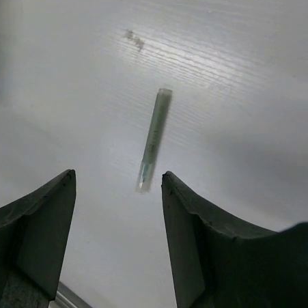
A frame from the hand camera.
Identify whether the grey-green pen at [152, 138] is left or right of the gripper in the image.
Right

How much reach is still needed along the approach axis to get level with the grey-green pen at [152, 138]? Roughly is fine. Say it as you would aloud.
One hundred seven millimetres

